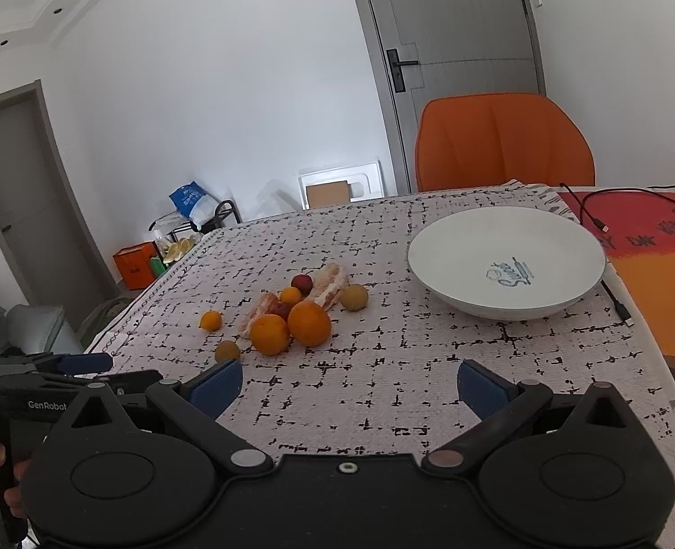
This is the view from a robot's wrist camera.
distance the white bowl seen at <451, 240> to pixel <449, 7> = 160.7 centimetres
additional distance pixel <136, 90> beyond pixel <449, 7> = 50.4 centimetres
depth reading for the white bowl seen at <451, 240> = 37.7 centimetres
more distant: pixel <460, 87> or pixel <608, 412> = Pixel <460, 87>
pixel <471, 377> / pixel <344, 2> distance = 187.6 centimetres
